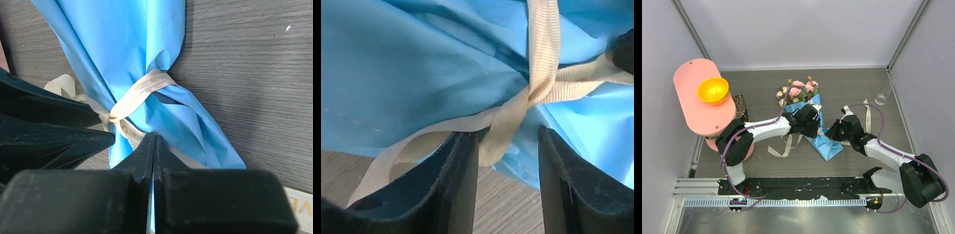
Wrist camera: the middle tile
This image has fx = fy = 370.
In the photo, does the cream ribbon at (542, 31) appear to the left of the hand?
no
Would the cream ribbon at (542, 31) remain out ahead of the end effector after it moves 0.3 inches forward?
yes
